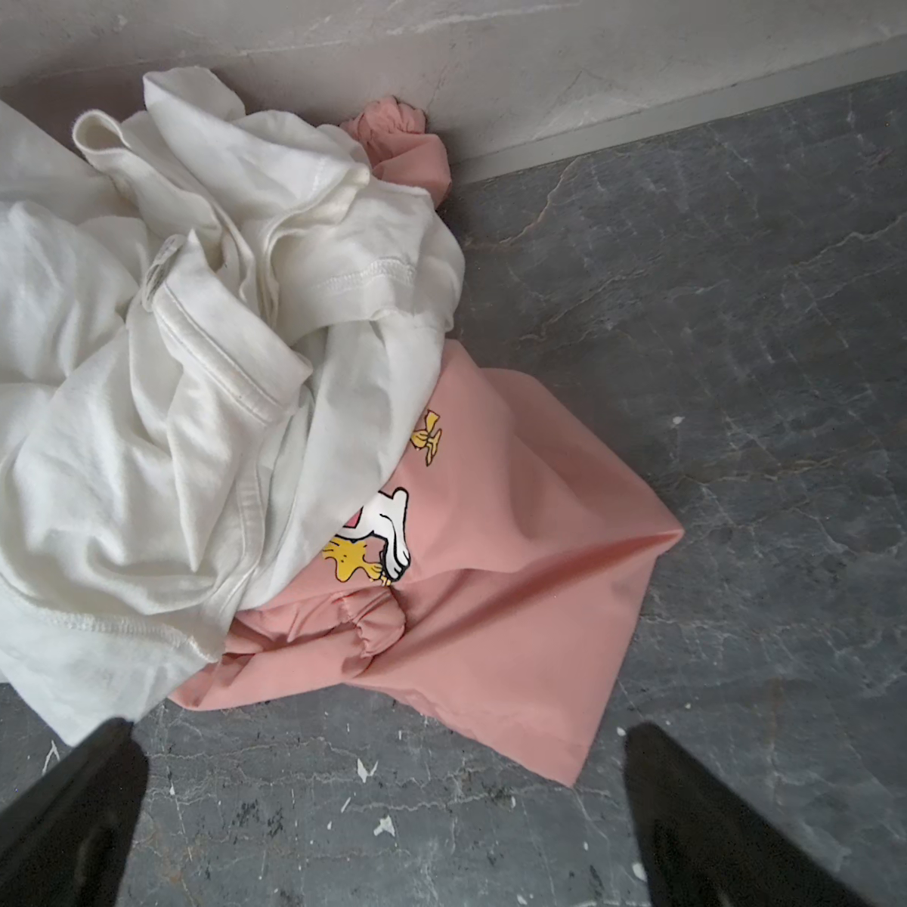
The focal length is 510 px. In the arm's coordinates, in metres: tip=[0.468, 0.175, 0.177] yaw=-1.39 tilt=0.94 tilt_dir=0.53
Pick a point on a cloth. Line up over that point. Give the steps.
Cloth: pixel (490, 631)
Spot straight below the gripper: (524, 703)
Error right in the picture ≈ -0.010 m
Error up in the picture ≈ 0.027 m
Picture right, in the arm's axes = (cos(yaw), sin(yaw)) = (cos(-1.39), sin(-1.39)) = (0.180, -0.984)
Picture up, in the arm's axes = (-sin(yaw), cos(yaw)) = (0.984, 0.180)
Move = error right × picture right + error up × picture up = -0.010 × (0.180, -0.984) + 0.027 × (0.984, 0.180) = (0.025, 0.015) m
New position = tip + move = (0.468, 0.175) + (0.025, 0.015) = (0.493, 0.190) m
Distance to move = √(0.025² + 0.015²) = 0.029 m
Lined up before moving (within 0.02 m)? 0.029 ≥ 0.02, so no
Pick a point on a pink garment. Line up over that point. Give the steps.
Pink garment: pixel (405, 149)
Spot straight below the gripper: (524, 703)
Error right in the picture ≈ -0.034 m
Error up in the picture ≈ 0.287 m
Picture right, in the arm's axes = (cos(yaw), sin(yaw)) = (cos(-1.39), sin(-1.39)) = (0.180, -0.984)
Picture up, in the arm's axes = (-sin(yaw), cos(yaw)) = (0.984, 0.180)
Move = error right × picture right + error up × picture up = -0.034 × (0.180, -0.984) + 0.287 × (0.984, 0.180) = (0.276, 0.085) m
New position = tip + move = (0.468, 0.175) + (0.276, 0.085) = (0.744, 0.260) m
Distance to move = √(0.276² + 0.085²) = 0.289 m
Lined up before moving (within 0.02 m)? 0.289 ≥ 0.02, so no
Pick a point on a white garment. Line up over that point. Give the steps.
White garment: pixel (57, 391)
Spot straight below the gripper: (524, 703)
Error right in the picture ≈ -0.156 m
Error up in the picture ≈ 0.114 m
Picture right, in the arm's axes = (cos(yaw), sin(yaw)) = (cos(-1.39), sin(-1.39)) = (0.180, -0.984)
Picture up, in the arm's axes = (-sin(yaw), cos(yaw)) = (0.984, 0.180)
Move = error right × picture right + error up × picture up = -0.156 × (0.180, -0.984) + 0.114 × (0.984, 0.180) = (0.084, 0.174) m
New position = tip + move = (0.468, 0.175) + (0.084, 0.174) = (0.552, 0.349) m
Distance to move = √(0.084² + 0.174²) = 0.193 m
Lined up before moving (within 0.02 m)? 0.193 ≥ 0.02, so no
